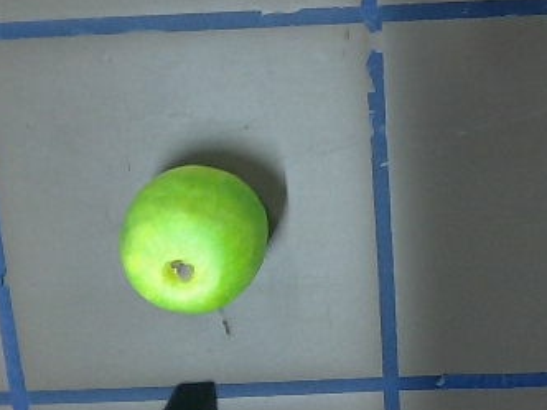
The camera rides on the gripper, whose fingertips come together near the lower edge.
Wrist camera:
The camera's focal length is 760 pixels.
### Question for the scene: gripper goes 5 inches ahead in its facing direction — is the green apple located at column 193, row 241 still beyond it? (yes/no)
yes

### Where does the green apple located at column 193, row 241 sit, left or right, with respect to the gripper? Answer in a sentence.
The lateral correction needed for the green apple located at column 193, row 241 is to the left.

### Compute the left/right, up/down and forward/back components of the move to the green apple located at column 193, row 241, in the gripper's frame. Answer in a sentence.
It's 4.5 inches left, 1.3 inches down and 9.3 inches forward in the gripper's frame.

